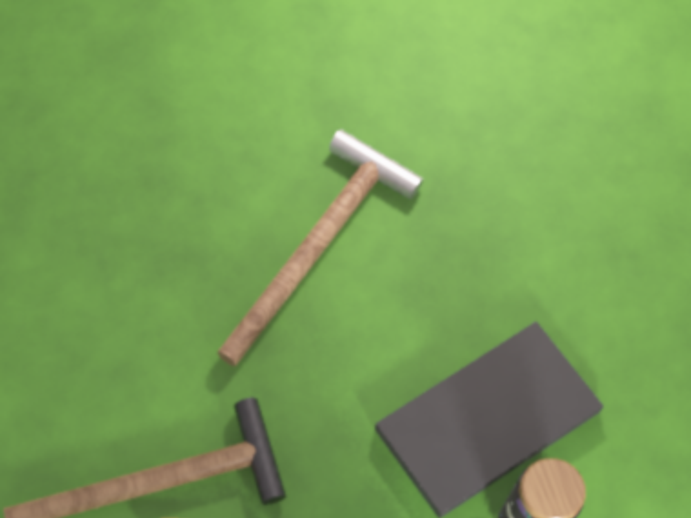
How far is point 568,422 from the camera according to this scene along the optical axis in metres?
1.374

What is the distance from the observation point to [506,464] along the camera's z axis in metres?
1.351

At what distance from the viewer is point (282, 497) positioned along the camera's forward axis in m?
1.334

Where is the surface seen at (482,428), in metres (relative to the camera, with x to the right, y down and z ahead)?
(0.142, 0.176, 1.367)

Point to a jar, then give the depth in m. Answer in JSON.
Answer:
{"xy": [540, 508], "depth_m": 1.208}

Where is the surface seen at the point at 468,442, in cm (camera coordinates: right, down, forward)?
(12.7, 19.0, 136.0)

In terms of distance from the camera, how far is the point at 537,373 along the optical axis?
4.580ft

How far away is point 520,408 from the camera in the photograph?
137.8 centimetres

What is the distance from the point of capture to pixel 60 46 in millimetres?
1577

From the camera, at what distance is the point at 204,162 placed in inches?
59.69

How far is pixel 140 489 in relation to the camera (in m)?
1.325

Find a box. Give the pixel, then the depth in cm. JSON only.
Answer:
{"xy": [488, 418], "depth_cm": 137.2}
